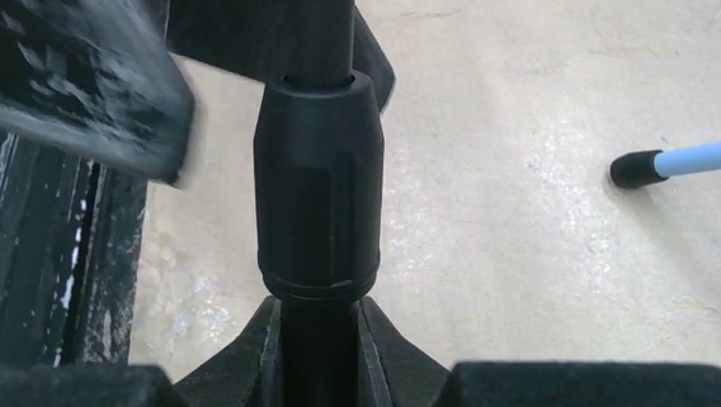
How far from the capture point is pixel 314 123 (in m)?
0.090

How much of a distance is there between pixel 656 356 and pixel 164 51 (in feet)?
0.935

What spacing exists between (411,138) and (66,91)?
0.281 metres

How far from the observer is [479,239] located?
1.026ft

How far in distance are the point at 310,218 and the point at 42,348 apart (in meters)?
0.283

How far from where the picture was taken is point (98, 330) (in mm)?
319

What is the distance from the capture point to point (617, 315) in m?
0.289

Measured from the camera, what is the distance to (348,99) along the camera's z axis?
0.091 metres

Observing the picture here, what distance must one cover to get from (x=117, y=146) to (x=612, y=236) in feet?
0.949

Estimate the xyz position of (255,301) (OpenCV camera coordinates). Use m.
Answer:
(-0.059, 0.055, 0.310)

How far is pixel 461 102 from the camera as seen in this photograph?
35.2cm

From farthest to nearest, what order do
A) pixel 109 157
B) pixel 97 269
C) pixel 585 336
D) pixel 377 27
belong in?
pixel 377 27 → pixel 97 269 → pixel 585 336 → pixel 109 157

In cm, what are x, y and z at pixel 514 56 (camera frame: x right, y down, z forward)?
(10.1, -9.7, 36.2)

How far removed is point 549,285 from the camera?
0.979 feet

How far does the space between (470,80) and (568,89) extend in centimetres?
6.0

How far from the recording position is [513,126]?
34.1cm

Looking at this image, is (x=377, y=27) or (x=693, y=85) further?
(x=377, y=27)

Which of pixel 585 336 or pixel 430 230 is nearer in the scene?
pixel 585 336

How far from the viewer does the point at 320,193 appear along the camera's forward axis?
0.094 meters

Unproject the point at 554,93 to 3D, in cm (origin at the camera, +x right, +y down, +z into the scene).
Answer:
(12.0, -6.9, 34.8)

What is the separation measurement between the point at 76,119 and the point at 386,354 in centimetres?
6.1

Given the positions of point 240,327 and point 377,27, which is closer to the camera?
point 240,327

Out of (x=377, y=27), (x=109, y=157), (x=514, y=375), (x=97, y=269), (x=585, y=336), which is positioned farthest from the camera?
(x=377, y=27)
